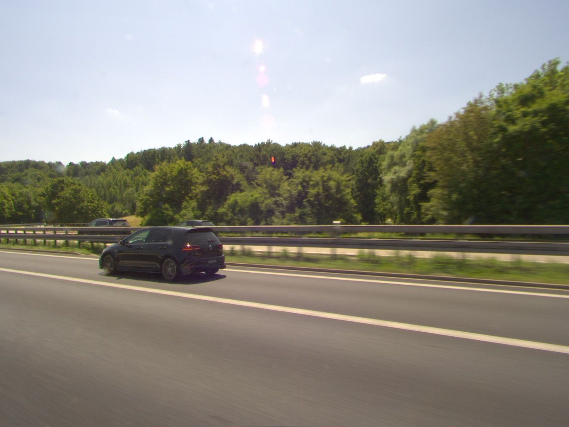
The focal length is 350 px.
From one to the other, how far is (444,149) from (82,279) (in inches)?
1009

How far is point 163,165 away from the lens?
47.0 meters

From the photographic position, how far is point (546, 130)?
21210 mm

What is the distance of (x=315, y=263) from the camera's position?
11.7m

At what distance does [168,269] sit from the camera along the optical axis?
30.2 feet

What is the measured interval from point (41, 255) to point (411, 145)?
42826 millimetres

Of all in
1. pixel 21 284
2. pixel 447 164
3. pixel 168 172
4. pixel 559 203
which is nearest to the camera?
pixel 21 284

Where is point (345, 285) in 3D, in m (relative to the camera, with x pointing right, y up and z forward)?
(1.48, -1.68, 8.52)

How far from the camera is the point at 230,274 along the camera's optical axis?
8.77 meters

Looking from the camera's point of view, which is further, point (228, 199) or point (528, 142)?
point (228, 199)

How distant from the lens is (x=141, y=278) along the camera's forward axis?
9679 millimetres

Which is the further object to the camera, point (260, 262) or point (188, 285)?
point (260, 262)

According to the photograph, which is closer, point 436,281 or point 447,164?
point 436,281

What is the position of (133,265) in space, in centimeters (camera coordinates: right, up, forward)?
(-434, -143, 989)

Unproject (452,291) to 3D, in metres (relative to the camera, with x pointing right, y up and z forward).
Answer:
(3.74, -1.67, 7.83)

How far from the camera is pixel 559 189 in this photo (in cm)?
2240

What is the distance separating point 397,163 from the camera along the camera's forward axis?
49992 mm

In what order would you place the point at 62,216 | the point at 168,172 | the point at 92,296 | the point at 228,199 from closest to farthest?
1. the point at 92,296
2. the point at 228,199
3. the point at 168,172
4. the point at 62,216

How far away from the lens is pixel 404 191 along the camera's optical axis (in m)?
47.3

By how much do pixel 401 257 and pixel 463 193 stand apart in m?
16.4

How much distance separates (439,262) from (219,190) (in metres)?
31.1

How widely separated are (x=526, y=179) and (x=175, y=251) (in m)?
23.6

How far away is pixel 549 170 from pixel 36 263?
93.1ft
